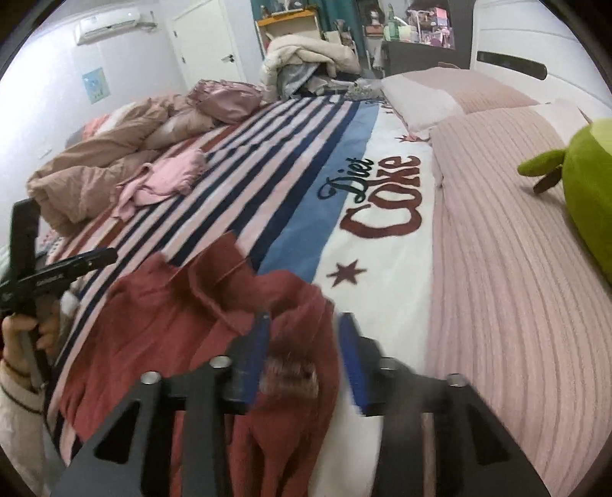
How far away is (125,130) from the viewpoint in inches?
22.84

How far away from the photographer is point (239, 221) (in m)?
0.351

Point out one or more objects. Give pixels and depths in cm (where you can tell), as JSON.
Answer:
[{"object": "pillows", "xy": [478, 126], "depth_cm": 25.5}, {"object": "green plush toy", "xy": [589, 184]}]

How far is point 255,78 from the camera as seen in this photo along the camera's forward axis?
215.6cm

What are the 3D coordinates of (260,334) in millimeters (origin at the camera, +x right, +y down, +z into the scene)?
(-16, 31, 94)

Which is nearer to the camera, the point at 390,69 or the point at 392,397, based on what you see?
the point at 392,397

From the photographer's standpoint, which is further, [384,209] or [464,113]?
[464,113]

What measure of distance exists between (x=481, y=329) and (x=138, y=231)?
0.550 metres

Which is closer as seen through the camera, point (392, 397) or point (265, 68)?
point (392, 397)

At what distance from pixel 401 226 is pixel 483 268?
0.449 feet

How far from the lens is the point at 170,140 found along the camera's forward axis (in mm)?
766

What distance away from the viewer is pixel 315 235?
0.292 m

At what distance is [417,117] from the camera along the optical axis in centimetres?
44.3

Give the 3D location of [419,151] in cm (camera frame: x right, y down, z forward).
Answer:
(23.2, -21.2, 38.2)

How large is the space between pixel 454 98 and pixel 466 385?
2.046 feet

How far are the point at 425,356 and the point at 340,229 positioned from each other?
7.10 inches

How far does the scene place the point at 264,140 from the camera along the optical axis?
22.77 inches

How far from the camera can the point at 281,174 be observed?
42.3 centimetres
